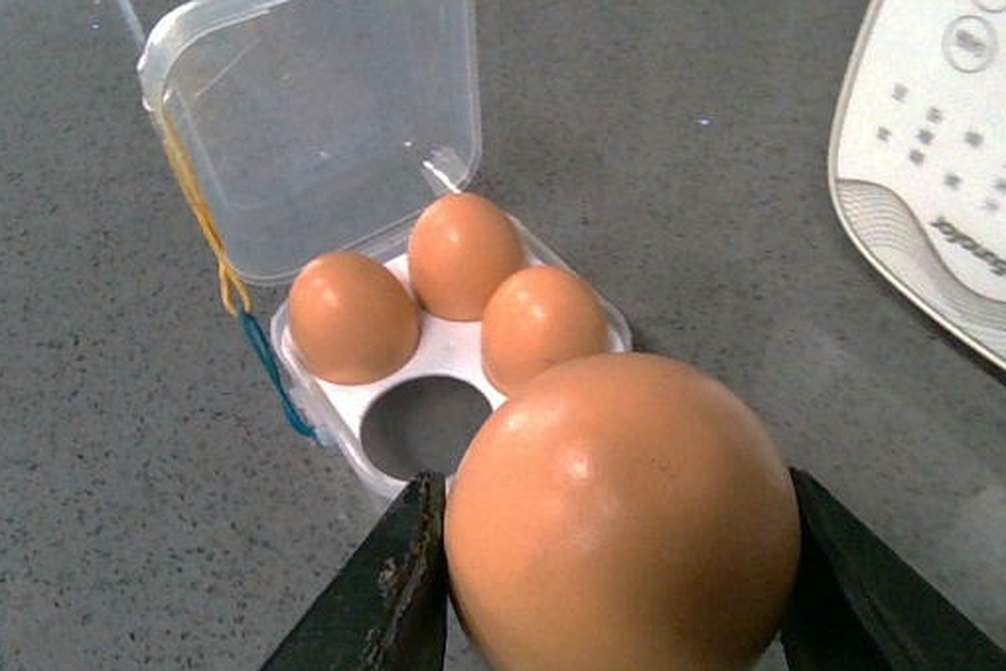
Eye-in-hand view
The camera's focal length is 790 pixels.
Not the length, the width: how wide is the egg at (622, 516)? 3.9 cm.
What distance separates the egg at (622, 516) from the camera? 7.6 cm.
